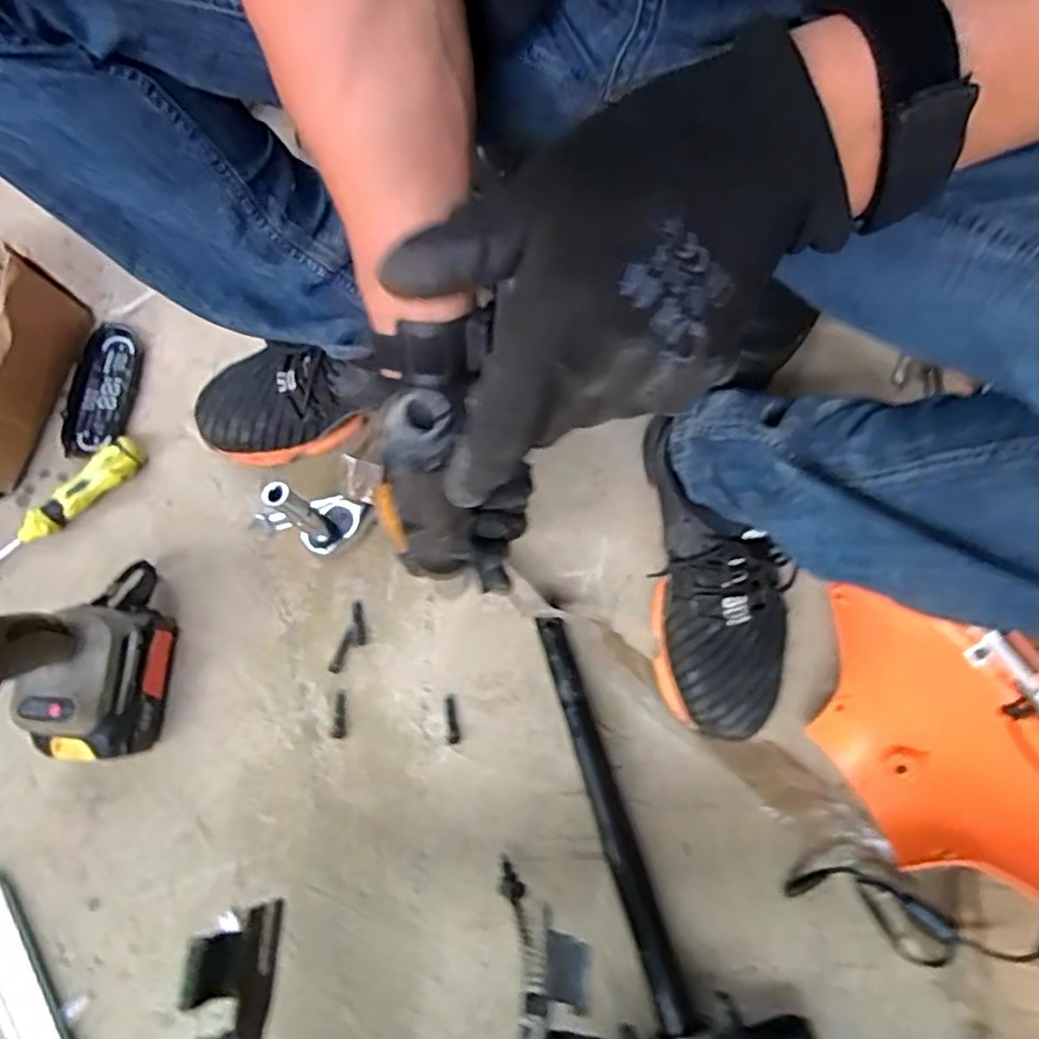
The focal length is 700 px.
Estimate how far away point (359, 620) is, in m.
0.582
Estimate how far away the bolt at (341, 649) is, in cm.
57.5
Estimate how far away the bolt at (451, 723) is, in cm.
56.5
